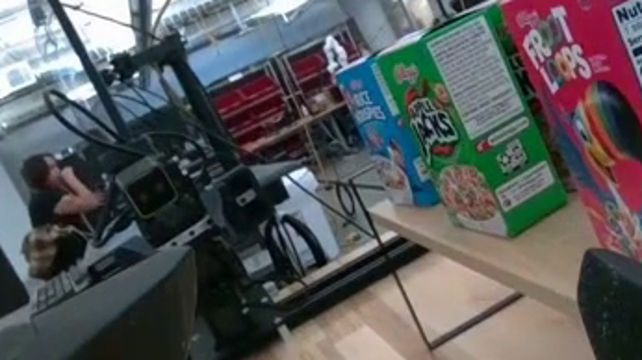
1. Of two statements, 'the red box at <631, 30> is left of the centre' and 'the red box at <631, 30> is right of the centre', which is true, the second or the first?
the second
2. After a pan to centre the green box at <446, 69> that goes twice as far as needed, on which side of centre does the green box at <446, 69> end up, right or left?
left
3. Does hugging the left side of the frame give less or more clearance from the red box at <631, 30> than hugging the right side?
more
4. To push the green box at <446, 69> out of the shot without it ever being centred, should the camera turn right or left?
left
